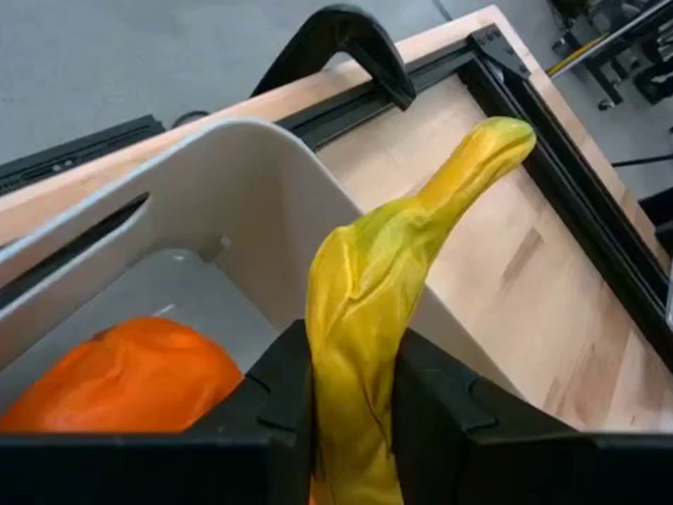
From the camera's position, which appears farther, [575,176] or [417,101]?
[575,176]

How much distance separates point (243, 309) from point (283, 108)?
11.9 centimetres

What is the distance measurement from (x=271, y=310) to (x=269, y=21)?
1.683m

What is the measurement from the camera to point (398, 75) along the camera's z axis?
0.286 m

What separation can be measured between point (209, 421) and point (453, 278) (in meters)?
0.254

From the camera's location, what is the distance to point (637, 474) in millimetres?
37

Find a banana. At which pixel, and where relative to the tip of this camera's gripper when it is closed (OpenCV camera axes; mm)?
[396, 282], offset (8, -15, -25)

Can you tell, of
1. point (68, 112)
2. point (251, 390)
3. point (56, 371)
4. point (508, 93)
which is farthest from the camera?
point (68, 112)

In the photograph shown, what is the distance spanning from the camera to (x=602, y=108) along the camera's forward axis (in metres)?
3.384

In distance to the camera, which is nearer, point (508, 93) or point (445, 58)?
point (445, 58)

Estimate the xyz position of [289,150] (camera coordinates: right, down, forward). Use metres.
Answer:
(-0.015, -0.032, 0.144)

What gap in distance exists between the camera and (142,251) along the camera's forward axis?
16.7 cm

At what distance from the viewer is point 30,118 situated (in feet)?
3.302

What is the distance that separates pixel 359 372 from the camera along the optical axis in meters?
0.083

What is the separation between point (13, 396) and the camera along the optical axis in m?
0.138

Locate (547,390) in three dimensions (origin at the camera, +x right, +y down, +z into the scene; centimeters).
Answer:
(14.0, 9.2, 30.8)

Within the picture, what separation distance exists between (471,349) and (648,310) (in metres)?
0.339

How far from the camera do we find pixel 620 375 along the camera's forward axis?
1.216 ft
